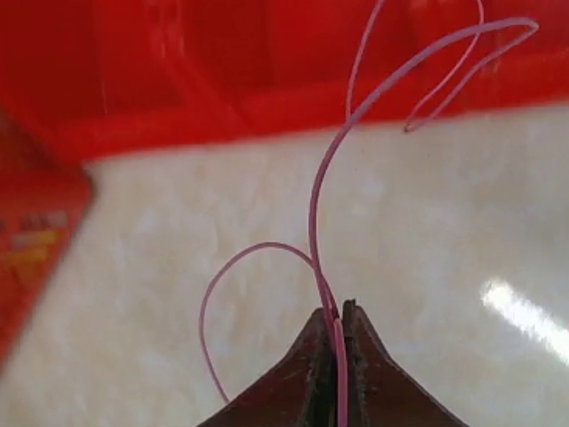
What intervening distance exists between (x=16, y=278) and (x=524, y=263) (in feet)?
0.993

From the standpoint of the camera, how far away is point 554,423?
0.930 ft

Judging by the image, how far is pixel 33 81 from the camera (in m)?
0.350

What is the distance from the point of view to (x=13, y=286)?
1.305 feet

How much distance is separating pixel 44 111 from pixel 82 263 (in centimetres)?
11.0

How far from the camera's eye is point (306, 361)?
105 mm

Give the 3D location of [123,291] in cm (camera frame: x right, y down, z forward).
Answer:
(-10.3, 5.1, 40.4)

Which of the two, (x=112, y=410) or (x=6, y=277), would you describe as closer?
(x=6, y=277)

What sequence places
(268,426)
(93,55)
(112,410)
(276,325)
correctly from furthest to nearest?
(112,410)
(93,55)
(276,325)
(268,426)

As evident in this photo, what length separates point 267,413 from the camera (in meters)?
0.084

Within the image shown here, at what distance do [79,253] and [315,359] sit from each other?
34.4cm

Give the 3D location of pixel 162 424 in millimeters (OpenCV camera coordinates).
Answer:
(-78, 137, 398)

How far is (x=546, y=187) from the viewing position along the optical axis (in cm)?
27.9

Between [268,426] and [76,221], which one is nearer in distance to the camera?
[268,426]

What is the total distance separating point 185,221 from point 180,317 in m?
0.060

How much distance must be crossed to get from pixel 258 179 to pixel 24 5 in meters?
0.156

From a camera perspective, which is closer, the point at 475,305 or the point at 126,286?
the point at 475,305

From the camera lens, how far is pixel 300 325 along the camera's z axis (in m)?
0.346

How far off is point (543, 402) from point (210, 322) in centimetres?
19.6

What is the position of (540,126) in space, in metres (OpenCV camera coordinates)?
(0.122, -0.041, 0.279)

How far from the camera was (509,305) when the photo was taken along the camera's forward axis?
0.952ft

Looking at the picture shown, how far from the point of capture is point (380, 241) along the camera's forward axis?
0.320m

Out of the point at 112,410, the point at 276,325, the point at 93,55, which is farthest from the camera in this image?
the point at 112,410
